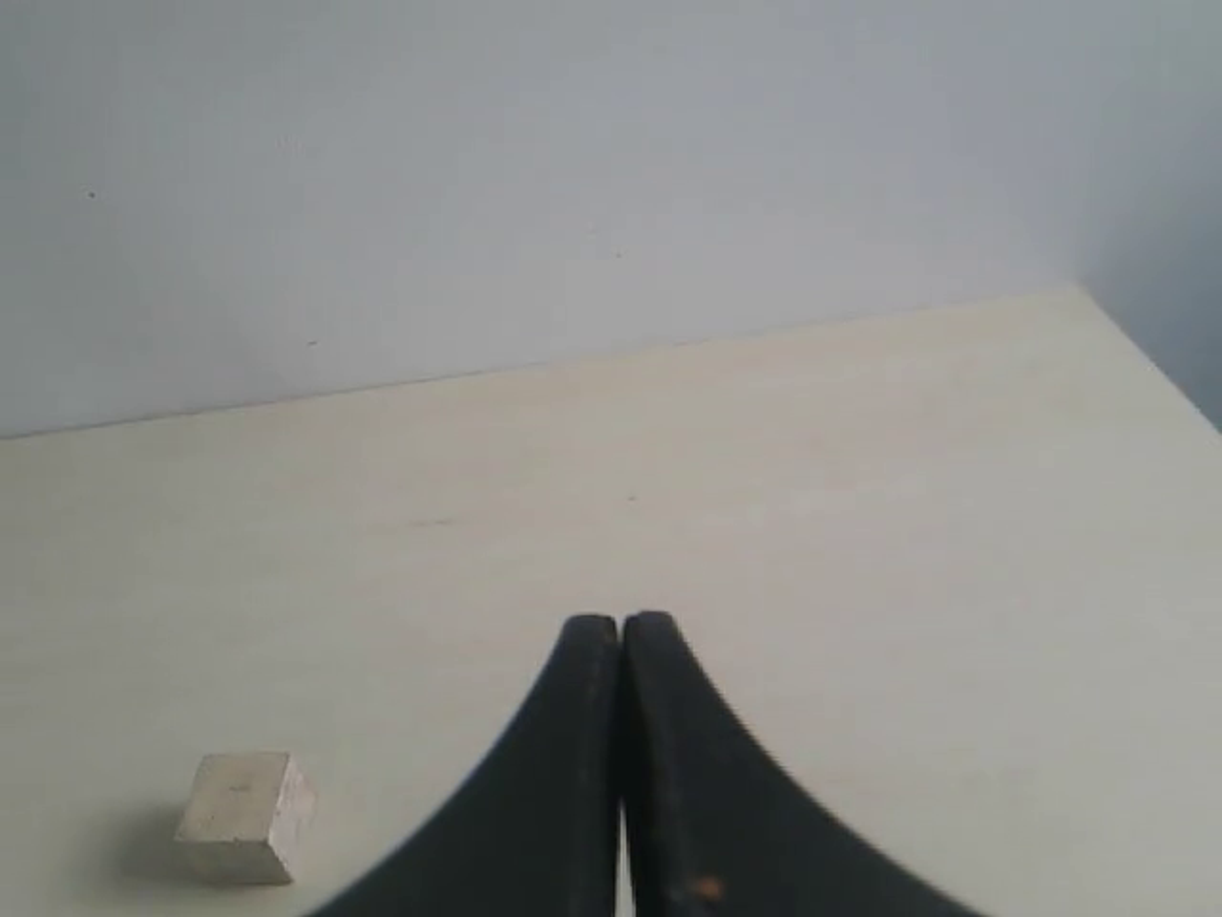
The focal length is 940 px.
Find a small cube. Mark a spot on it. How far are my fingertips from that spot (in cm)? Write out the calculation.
Where the fingertips would meet: pixel (620, 685), depth ~ 12.0 cm
Small cube: pixel (245, 816), depth ~ 38.5 cm
Ahead = object depth - fingertip depth = 38.5 - 12.0 = 26.5 cm
Right of the fingertips ~ -14.9 cm
Down from the fingertips ~ 12.6 cm
Distance = sqrt(ahead**2 + right**2 + down**2) = sqrt(26.5**2 + (-14.9)**2 + 12.6**2) = 32.9 cm
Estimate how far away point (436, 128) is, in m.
0.54
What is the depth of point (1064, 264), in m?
0.66
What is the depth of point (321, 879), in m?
0.40
